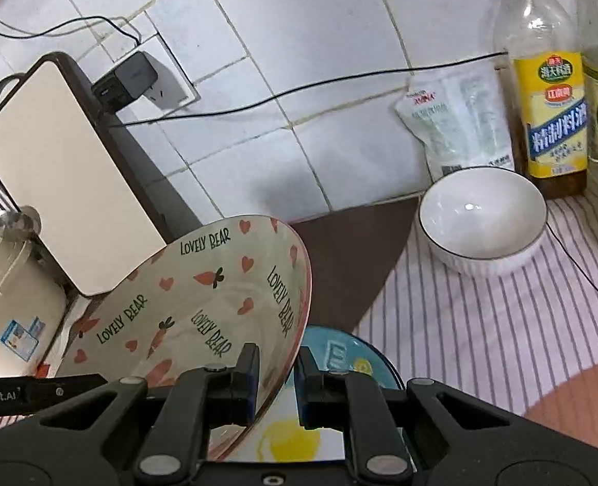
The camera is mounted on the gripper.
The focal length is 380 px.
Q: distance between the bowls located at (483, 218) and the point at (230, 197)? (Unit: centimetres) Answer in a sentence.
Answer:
The point at (230, 197) lies at a distance from the bowls located at (483, 218) of about 31.4 centimetres.
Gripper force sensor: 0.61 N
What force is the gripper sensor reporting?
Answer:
The gripper sensor reports a force of 0.61 N.
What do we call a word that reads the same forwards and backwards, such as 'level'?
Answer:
A word that reads the same in both directions is called a palindrome.
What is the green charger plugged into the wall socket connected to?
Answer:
The charger is black, not green; it has a black cable.
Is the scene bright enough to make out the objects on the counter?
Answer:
Yes, it's lit well enough.
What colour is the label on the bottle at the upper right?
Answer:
The bottle's label is mainly yellow, with some blue.
